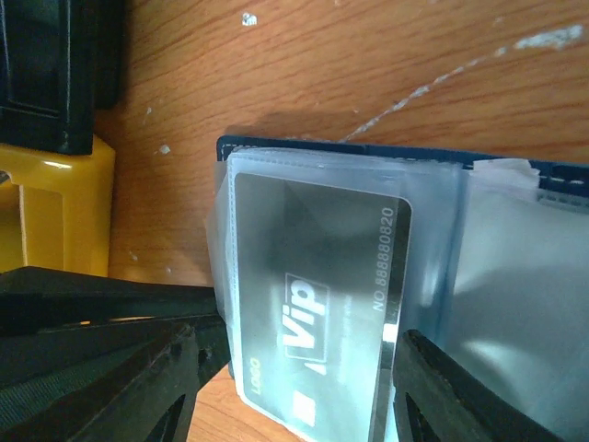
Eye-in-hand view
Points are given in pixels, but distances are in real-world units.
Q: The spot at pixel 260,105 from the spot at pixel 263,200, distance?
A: Best guess: 3.5 centimeters.
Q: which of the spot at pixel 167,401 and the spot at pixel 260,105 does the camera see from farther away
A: The spot at pixel 260,105 is the farther one.
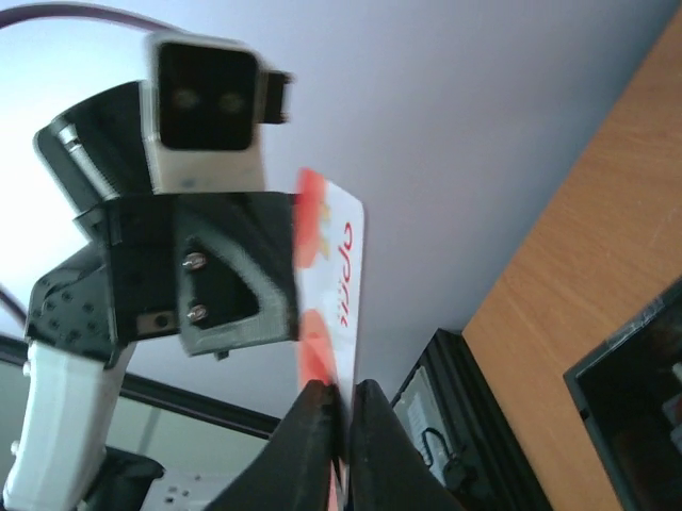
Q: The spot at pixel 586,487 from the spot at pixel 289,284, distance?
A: Best guess: 34.6 centimeters.
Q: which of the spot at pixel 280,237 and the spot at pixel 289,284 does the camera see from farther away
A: The spot at pixel 280,237 is the farther one.
